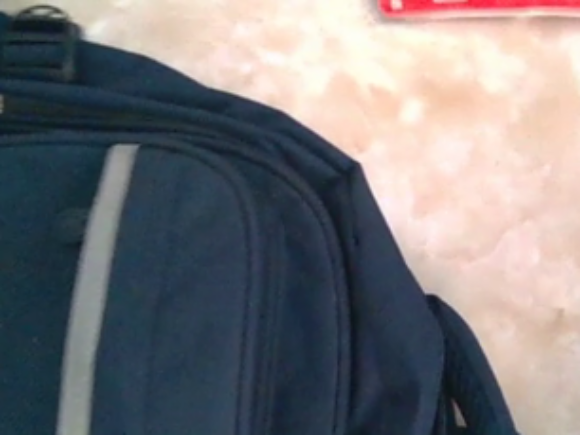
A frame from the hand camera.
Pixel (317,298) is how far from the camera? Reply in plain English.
Pixel (317,298) has a depth from the camera of 0.249 meters.
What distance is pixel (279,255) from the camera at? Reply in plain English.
The picture puts pixel (279,255) at a depth of 0.261 meters.
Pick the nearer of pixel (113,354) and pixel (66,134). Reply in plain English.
Checking pixel (113,354) against pixel (66,134), the one with less depth is pixel (113,354).
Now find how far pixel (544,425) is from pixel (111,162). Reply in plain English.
The direct distance between pixel (111,162) and pixel (544,425) works out to 0.219 meters.
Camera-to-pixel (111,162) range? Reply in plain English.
Judging by eye, pixel (111,162) is 0.273 meters from the camera.
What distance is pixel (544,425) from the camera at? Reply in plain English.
Pixel (544,425) sits 0.296 meters from the camera.
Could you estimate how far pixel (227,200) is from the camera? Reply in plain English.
The range from the camera to pixel (227,200) is 0.265 meters.
